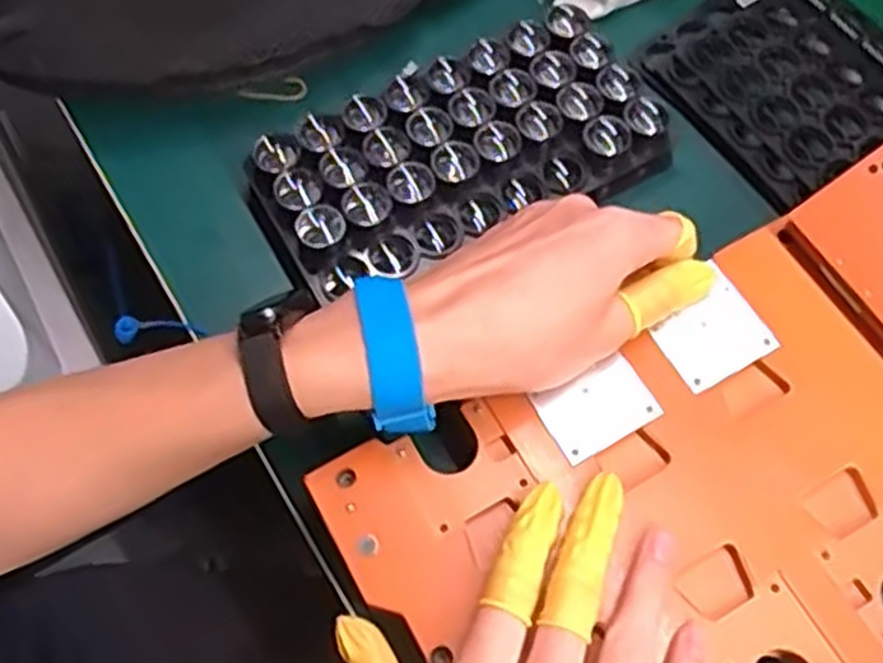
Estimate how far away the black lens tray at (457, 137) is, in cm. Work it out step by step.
Opposite edges: (263, 234), (640, 81)
Actual size: about 19.9 cm
Size in pixels = sqrt((640 - 263)^2 + (234 - 81)^2) = 407 px
Focal length: about 880 px
Depth = focal length * actual size / size in pixels = 880 * 19.9 / 407 = 43.0 cm
